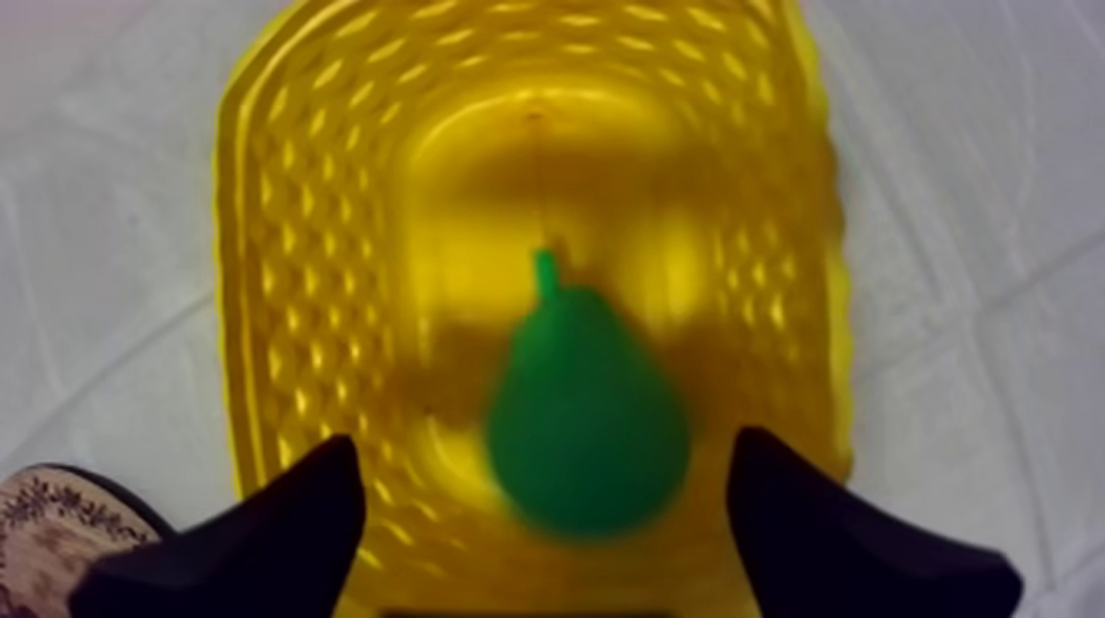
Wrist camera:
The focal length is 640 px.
- Quick one: in the image, is the green pear down or up from the yellow basket at (x=249, y=247)?
= down
- one word, left or right: which side of the yellow basket at (x=249, y=247) is the green pear on in the picture?
= right
- Based on the image, is the green pear less than 11cm across? Write 1 for yes and 0 for no.
= 1
